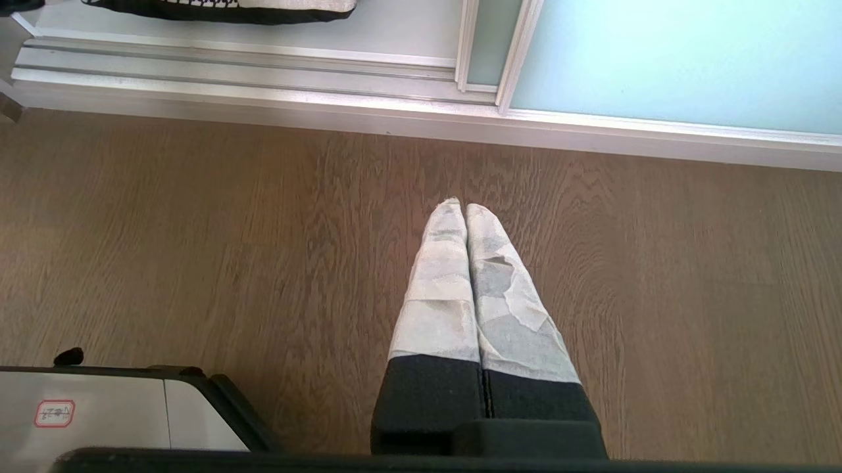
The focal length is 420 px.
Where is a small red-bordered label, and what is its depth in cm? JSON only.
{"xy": [54, 414], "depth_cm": 37.6}
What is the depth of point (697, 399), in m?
0.64
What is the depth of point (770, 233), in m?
0.71
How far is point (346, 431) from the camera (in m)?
0.61
